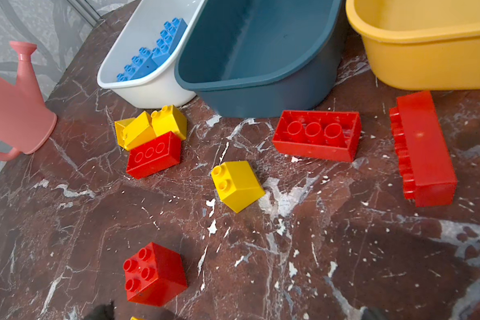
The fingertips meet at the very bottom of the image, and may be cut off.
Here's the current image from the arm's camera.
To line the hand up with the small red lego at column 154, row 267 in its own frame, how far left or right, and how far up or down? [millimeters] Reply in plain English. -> The alignment correction needed for the small red lego at column 154, row 267 in the gripper frame is 63 mm to the left and 78 mm down.
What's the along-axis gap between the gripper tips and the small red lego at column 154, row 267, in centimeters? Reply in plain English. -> Along the tool axis, the small red lego at column 154, row 267 sits beyond the tool tip by 9.5 cm.
